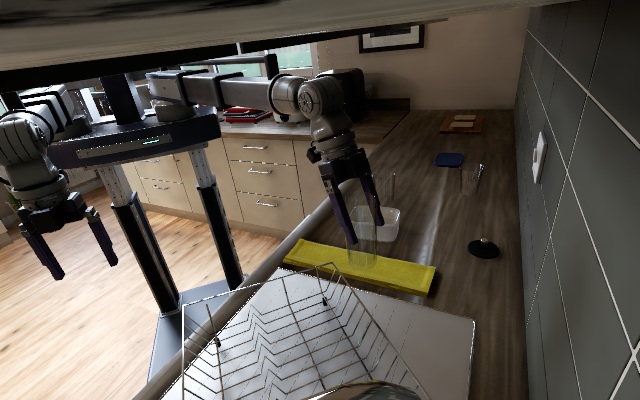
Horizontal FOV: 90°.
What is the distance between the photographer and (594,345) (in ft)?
0.889

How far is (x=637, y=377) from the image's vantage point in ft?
0.654

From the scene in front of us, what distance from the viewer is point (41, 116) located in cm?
56.5

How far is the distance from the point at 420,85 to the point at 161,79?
64.48 inches

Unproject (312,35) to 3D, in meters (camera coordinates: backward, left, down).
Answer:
(-0.368, 0.009, -0.190)

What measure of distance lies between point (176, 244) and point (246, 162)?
3.430 ft

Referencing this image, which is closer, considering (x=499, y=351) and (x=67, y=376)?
(x=499, y=351)

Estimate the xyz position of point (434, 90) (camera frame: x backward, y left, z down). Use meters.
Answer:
(-2.058, -0.739, -0.707)

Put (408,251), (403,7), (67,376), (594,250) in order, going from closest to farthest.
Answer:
(403,7), (594,250), (408,251), (67,376)

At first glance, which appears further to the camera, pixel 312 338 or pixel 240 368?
pixel 312 338

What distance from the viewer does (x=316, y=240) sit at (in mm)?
921

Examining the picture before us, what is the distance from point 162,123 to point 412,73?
5.294ft

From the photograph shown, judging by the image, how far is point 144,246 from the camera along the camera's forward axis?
57.14 inches

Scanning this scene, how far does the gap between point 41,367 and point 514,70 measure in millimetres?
3124

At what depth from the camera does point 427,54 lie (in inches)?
78.02

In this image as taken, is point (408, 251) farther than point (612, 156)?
Yes

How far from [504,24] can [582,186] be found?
1.819 meters

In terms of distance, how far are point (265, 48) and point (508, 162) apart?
123.0 cm

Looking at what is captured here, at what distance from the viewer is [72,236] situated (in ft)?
10.064

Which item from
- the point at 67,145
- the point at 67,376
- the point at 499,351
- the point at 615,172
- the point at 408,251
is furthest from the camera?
the point at 67,376

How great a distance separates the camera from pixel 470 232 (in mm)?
871

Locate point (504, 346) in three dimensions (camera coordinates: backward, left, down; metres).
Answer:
(-0.563, -0.326, 0.259)

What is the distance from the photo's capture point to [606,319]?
0.255 metres
